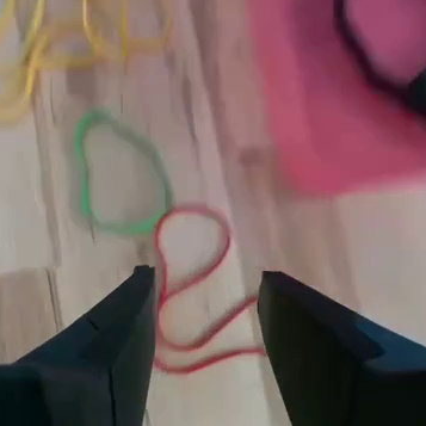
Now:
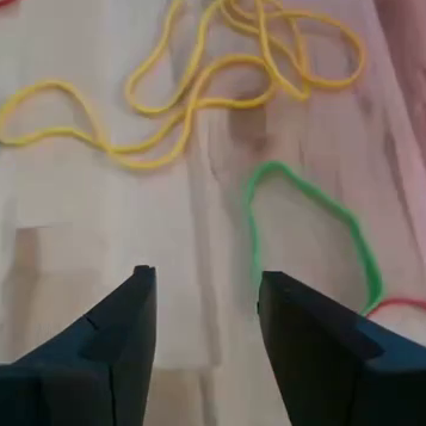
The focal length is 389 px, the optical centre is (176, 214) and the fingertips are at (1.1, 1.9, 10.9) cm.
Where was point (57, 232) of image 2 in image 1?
out of view
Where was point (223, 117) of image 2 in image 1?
[62, 73]
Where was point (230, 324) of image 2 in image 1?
[68, 234]
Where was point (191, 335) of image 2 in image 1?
[38, 243]
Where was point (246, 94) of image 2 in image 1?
[80, 54]
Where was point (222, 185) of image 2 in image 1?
[61, 131]
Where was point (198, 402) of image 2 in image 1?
[47, 290]
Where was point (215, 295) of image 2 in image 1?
[56, 214]
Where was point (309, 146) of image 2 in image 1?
[127, 97]
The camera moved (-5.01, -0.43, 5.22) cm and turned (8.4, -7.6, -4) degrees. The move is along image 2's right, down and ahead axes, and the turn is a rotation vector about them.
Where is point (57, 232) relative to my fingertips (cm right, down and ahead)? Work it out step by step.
Match in image 1: out of view, so can't triangulate
Depth by eye ≈ 16.9 cm
Right of the camera = (x − centre x) × depth / focal length = (57 − 176) × 16.9 / 389 = -5.2 cm
Down from the camera = (y − centre y) × depth / focal length = (232 − 214) × 16.9 / 389 = 0.8 cm
From the fingertips = (right, down, depth) − fingertips = (-5.2, 0.8, 16.9) − (1.1, 1.9, 10.9) = (-6.3, -1.1, 6.0) cm
Is that point where the fingertips would close? no
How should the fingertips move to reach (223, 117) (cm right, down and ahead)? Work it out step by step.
Match in image 1: (62, 73)
Lens distortion: small
With the camera's turn undone = (62, 73) rotated by (-8.4, 7.6, 4) degrees = (127, 132)
Disparity in x = 127 − 223 = -96 px
Pixels from centre = 127 − 176 = -49 px
Depth = (focal length × move right − pixels from centre × move ahead) / disparity = (389 × (-5.01) − (-49) × 5.22) / (-96) = (-1948.89 − (-255.78)) / (-96) = -1693.11 / (-96) = 17.6 cm
Right of the camera = (x − centre x) × depth / focal length = (223 − 176) × 17.6 / 389 = 2.1 cm
Down from the camera = (y − centre y) × depth / focal length = (117 − 214) × 17.6 / 389 = -4.4 cm
From the fingertips = (right, down, depth) − fingertips = (2.1, -4.4, 17.6) − (1.1, 1.9, 10.9) = (1.0, -6.3, 6.7) cm
Is that point where the fingertips would close? no
